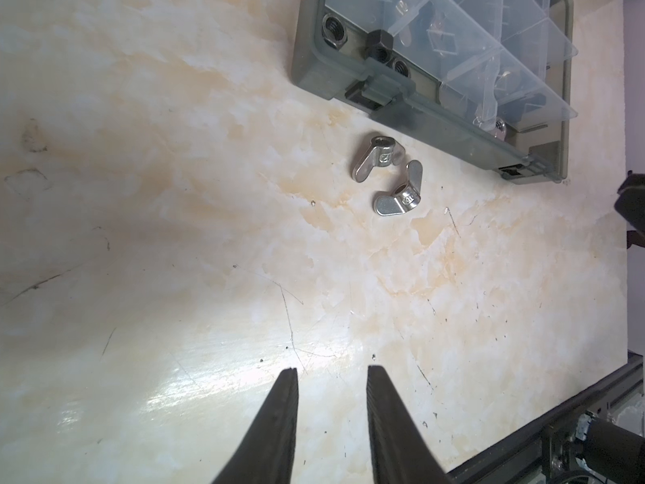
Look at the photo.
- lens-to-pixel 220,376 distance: 6.4 in
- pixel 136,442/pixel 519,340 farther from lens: pixel 519,340
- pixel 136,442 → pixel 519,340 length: 14.9 in
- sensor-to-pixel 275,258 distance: 7.0 in
